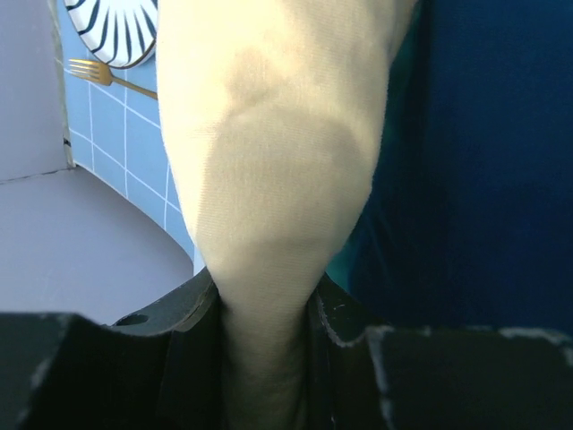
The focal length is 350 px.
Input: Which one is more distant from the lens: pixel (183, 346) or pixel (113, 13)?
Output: Pixel (113, 13), by depth.
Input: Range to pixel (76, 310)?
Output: Approximately 34.2 centimeters.
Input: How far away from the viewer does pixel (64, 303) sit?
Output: Roughly 34.6 centimeters.
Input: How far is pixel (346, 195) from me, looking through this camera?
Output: Maybe 9.3 centimeters.
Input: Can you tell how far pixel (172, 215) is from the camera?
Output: About 41.5 centimeters from the camera.
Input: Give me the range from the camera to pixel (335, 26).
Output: About 8.0 centimeters.
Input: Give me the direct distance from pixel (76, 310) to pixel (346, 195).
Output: Close to 34.7 centimeters.
